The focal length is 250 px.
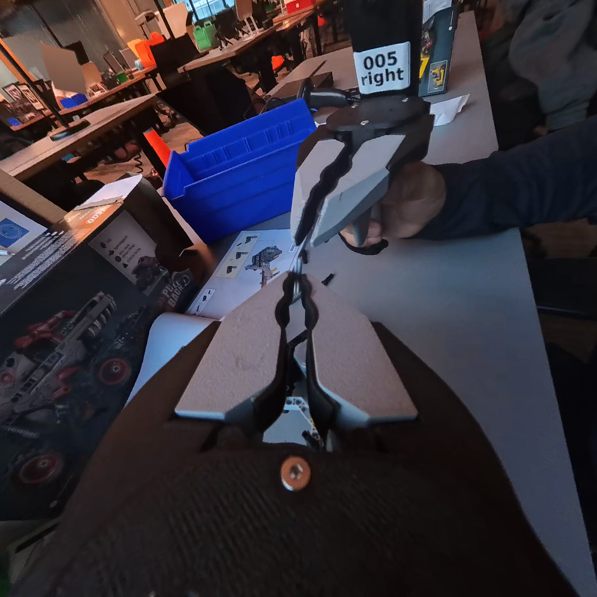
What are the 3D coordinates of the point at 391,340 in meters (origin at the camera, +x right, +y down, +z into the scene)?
(0.032, 0.015, 0.087)

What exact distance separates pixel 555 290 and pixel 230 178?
0.449m

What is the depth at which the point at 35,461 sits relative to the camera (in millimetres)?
202

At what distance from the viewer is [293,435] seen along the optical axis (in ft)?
0.699

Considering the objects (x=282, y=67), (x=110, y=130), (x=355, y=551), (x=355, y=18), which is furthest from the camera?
(x=282, y=67)

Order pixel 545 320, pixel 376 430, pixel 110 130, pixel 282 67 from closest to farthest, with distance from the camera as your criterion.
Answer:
pixel 376 430 → pixel 545 320 → pixel 110 130 → pixel 282 67

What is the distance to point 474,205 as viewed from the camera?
267 mm

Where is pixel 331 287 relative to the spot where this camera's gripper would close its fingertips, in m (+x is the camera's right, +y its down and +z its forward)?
(0.040, 0.002, 0.153)

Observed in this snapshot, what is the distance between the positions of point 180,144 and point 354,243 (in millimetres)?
4238

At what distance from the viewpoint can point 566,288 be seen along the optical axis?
30.6 centimetres

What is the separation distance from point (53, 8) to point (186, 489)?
7558mm

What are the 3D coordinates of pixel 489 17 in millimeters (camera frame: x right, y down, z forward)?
(2201, -3227, 2880)

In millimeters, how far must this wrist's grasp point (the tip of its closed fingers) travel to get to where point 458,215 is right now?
226

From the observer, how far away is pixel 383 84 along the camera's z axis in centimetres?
19.4

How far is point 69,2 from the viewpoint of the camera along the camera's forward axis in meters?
4.292

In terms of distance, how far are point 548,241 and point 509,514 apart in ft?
4.776

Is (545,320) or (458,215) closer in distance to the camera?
(458,215)

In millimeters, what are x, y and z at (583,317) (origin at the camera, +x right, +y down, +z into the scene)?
(330, 22, 290)

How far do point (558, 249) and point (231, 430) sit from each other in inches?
57.63

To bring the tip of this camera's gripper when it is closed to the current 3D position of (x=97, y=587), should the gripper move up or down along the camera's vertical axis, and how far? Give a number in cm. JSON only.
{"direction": "down", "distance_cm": 5.8}

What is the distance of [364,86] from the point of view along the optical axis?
0.661ft

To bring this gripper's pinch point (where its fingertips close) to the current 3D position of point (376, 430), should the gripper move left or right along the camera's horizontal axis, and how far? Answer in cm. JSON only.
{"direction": "right", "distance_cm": 1.9}

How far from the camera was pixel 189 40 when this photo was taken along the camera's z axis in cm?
289.9

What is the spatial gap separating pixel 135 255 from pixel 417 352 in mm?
307

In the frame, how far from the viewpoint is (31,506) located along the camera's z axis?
201 mm

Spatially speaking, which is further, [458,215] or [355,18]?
[458,215]

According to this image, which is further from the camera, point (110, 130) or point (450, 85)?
point (110, 130)
